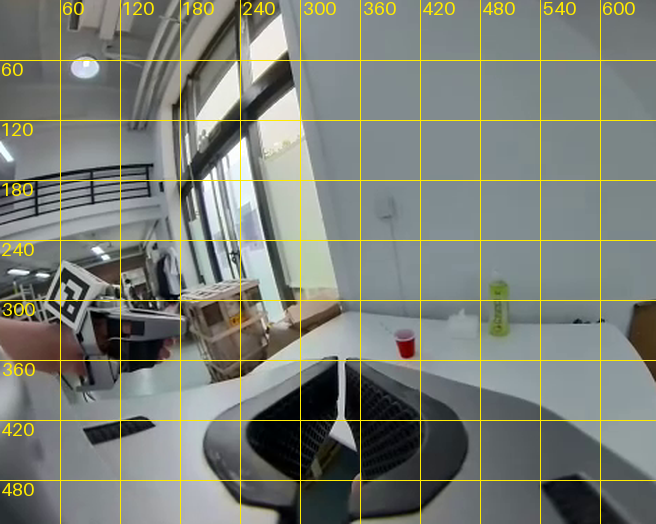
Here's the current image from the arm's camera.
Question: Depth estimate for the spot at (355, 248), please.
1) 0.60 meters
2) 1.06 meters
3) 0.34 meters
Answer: 2) 1.06 meters

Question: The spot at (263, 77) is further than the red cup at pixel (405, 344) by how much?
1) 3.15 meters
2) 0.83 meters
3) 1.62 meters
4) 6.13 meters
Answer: 2) 0.83 meters

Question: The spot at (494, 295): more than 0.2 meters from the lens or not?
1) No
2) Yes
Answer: 2) Yes

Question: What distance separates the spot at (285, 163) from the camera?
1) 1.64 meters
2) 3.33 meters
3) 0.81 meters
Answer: 1) 1.64 meters

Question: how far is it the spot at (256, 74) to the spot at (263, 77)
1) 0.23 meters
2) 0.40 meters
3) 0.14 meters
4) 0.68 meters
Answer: 2) 0.40 meters

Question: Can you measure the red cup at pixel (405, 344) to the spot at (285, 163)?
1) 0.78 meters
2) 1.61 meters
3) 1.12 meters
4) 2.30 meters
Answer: 2) 1.61 meters

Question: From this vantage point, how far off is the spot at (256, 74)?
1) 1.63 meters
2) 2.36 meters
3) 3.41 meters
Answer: 1) 1.63 meters

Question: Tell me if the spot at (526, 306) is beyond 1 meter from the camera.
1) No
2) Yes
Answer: 1) No

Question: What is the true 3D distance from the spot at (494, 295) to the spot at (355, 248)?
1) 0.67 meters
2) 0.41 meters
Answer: 1) 0.67 meters

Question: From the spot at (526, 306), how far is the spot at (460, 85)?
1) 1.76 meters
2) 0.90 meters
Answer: 2) 0.90 meters

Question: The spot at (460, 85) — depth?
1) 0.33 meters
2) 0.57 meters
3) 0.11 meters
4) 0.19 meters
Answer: 2) 0.57 meters

